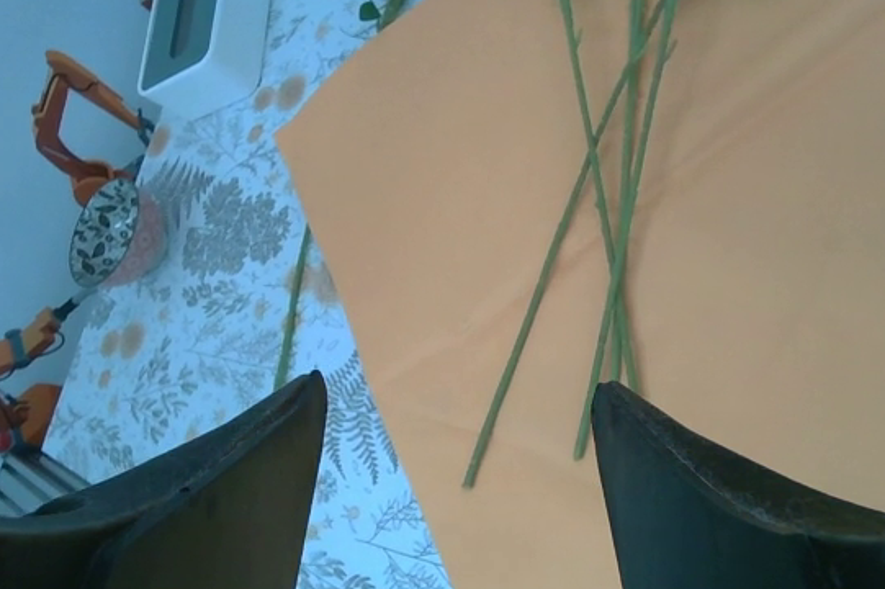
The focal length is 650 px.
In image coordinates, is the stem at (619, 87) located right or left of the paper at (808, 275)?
left
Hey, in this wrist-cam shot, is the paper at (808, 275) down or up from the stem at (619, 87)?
down
